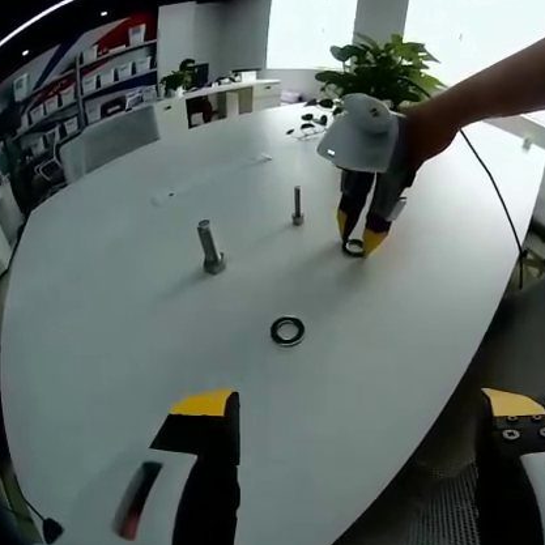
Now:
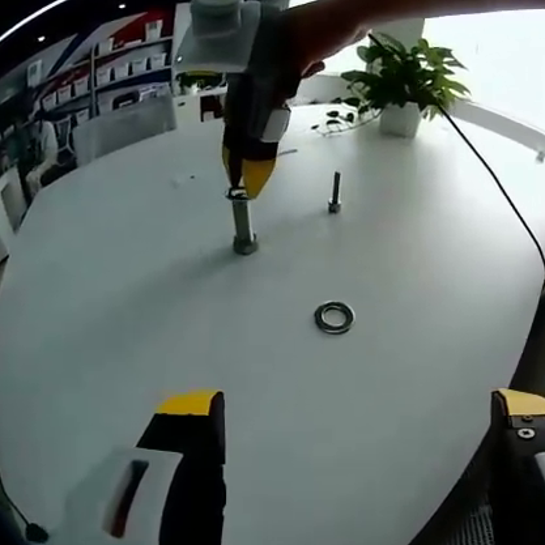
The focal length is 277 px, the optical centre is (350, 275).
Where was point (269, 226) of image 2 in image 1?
[236, 242]
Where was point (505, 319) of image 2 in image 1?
[460, 325]
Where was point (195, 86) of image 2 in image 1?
[180, 88]
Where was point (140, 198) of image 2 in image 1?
[124, 218]
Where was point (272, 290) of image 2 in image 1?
[237, 307]
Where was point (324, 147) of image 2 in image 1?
[299, 152]
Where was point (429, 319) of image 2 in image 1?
[379, 328]
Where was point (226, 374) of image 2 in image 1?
[201, 385]
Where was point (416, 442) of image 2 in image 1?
[357, 444]
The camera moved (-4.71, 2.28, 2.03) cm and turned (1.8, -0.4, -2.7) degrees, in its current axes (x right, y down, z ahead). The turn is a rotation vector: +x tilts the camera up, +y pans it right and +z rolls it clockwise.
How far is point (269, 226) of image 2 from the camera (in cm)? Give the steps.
In image 1: (236, 242)
Lens distortion: too large to triangulate
Depth ≈ 34.6 cm
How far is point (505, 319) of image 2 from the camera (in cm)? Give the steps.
In image 1: (460, 325)
Lens distortion: too large to triangulate
Depth ≈ 26.8 cm
